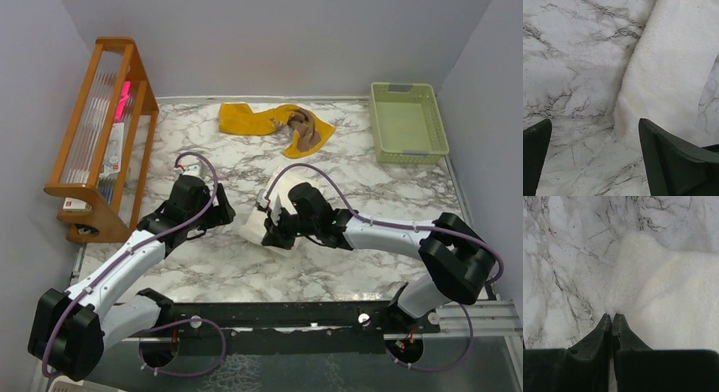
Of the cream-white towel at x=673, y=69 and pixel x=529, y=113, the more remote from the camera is the cream-white towel at x=673, y=69.
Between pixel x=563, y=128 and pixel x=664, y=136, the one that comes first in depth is pixel x=664, y=136.
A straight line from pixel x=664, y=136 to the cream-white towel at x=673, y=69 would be 200 mm long.
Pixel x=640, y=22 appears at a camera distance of 263 mm.
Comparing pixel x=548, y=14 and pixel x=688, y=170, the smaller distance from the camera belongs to pixel x=688, y=170.
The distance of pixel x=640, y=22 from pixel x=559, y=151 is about 215 mm.
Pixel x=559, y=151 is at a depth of 225 mm.
